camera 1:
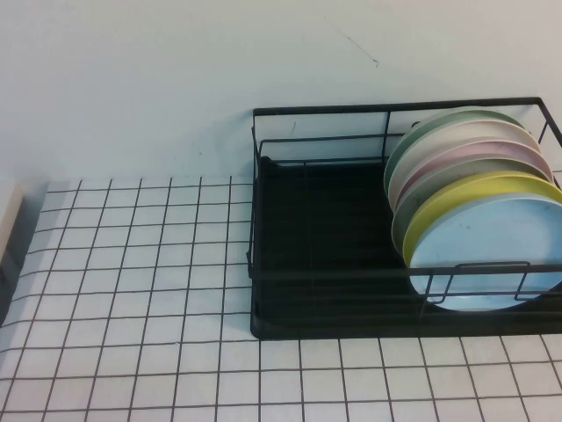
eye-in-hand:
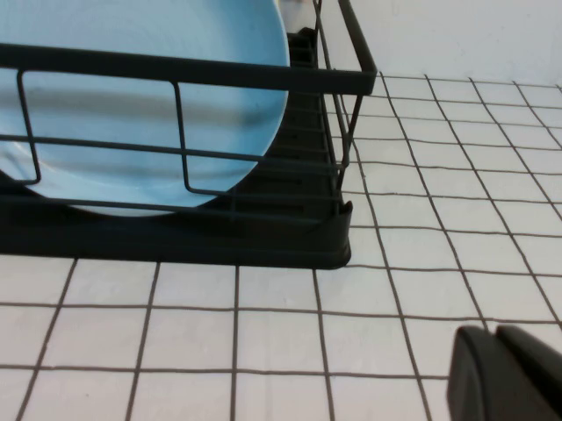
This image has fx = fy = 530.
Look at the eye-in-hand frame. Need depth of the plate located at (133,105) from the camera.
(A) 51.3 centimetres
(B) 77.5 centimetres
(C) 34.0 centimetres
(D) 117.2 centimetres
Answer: (C)
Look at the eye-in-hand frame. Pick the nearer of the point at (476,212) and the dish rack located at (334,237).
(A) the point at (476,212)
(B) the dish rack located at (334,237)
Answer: (B)
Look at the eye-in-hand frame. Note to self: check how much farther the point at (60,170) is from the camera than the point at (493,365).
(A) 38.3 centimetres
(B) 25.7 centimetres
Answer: (B)
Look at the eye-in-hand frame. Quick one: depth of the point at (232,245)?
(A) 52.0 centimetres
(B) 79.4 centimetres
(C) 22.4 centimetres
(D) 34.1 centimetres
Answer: (D)
